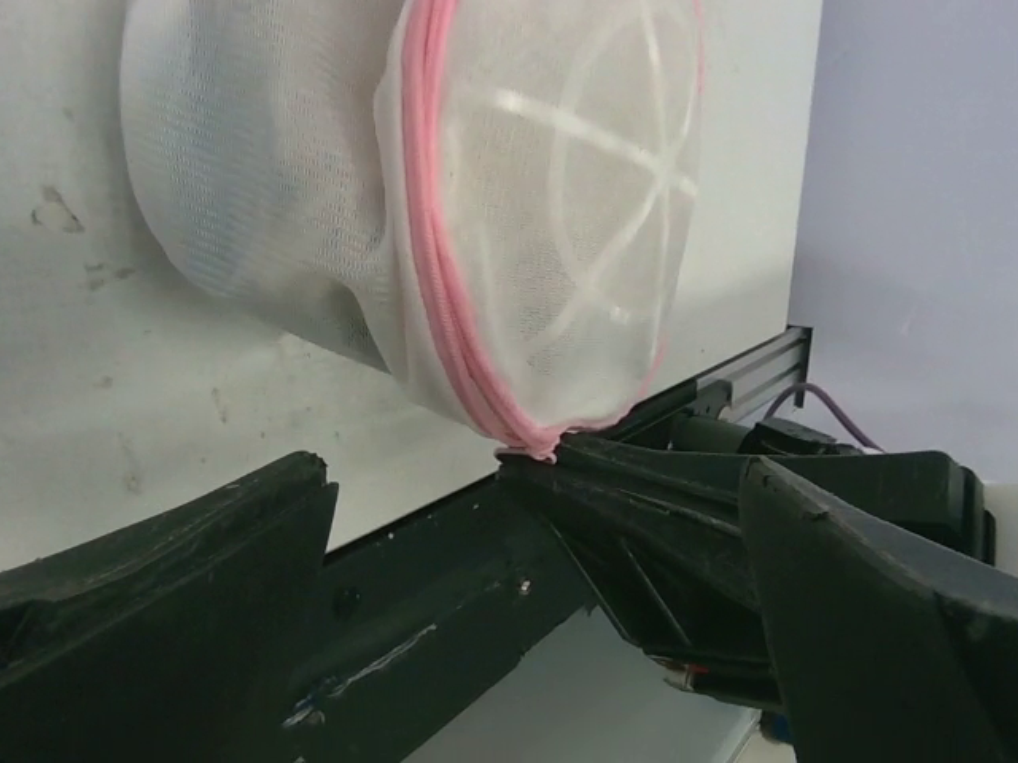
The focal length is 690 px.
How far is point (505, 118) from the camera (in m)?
0.16
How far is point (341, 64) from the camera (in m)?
0.15
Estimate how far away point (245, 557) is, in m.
0.11
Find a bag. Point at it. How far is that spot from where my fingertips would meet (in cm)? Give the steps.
Where the fingertips would meet: pixel (530, 468), depth ~ 14.9 cm
Bag: pixel (415, 162), depth ~ 14.4 cm
Ahead = object depth - fingertip depth = 14.4 - 14.9 = -0.5 cm
Right of the fingertips ~ -2.4 cm
Down from the fingertips ~ -6.5 cm
Straight-line distance = sqrt(ahead**2 + right**2 + down**2) = sqrt((-0.5)**2 + (-2.4)**2 + (-6.5)**2) = 6.9 cm
